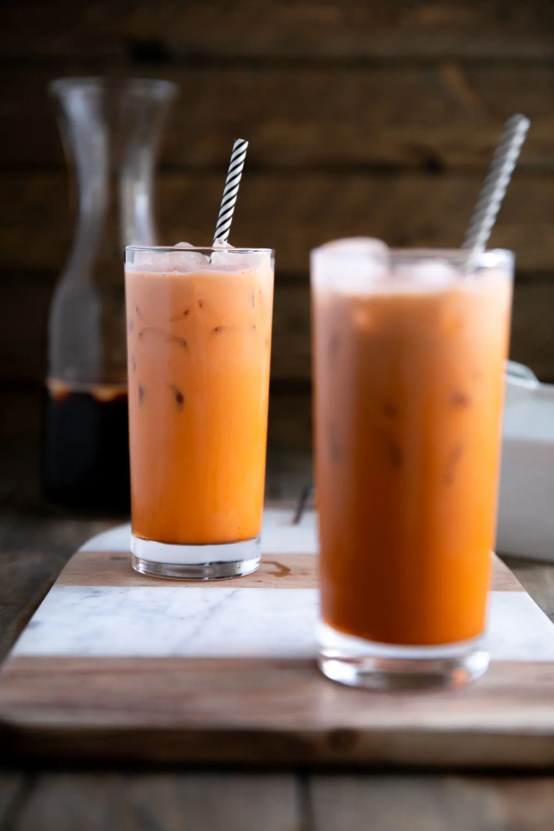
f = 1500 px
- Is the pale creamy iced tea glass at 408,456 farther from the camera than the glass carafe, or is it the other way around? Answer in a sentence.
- Checking the pale creamy iced tea glass at 408,456 against the glass carafe, the farther from the camera turns out to be the glass carafe.
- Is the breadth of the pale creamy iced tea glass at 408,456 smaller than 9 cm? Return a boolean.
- True
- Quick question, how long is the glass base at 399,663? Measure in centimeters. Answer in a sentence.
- A ruler laid along the glass base at 399,663 would read about 6.1 cm.
